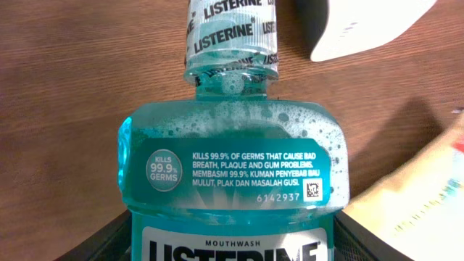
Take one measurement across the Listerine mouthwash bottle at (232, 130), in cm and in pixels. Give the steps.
True span: about 6.6 cm
Edges: (119, 130), (341, 130)
Apparent span = 341 - 119 = 222 px
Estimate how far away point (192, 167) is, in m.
0.063
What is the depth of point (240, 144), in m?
0.063
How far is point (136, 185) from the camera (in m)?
0.066
